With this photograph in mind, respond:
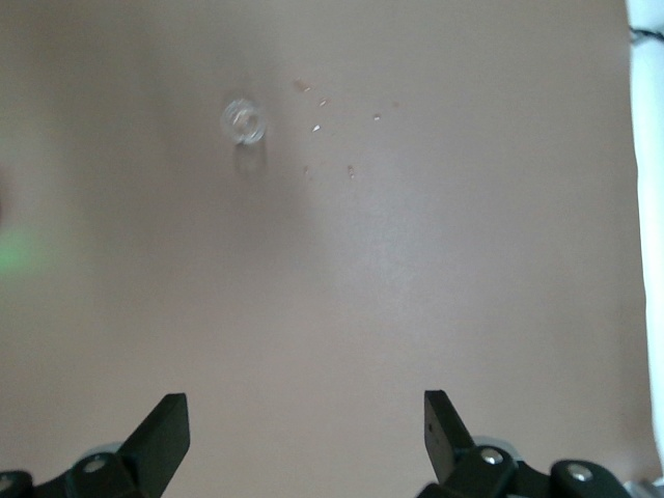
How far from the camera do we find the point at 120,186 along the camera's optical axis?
1.974ft

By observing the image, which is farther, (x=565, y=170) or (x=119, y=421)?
(x=119, y=421)

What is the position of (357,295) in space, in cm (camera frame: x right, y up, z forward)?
(3.5, -6.9, 62.3)

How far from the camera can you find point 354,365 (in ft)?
2.099

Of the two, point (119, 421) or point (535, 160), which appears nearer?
point (535, 160)

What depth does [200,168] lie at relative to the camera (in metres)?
0.597

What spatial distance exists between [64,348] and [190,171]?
13.90 inches

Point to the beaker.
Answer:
[245, 121]

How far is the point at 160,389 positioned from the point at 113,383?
0.077 meters

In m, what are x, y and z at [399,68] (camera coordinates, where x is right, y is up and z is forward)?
(0.094, 0.261, 0.574)

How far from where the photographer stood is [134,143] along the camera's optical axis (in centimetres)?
59.2

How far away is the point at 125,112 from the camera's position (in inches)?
23.07

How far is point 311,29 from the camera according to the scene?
56.7 cm

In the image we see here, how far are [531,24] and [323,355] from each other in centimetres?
57.6

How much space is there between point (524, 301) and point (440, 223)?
0.182 m

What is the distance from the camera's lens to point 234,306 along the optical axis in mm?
627

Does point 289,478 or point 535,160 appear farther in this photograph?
point 289,478

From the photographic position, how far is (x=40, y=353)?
0.641m
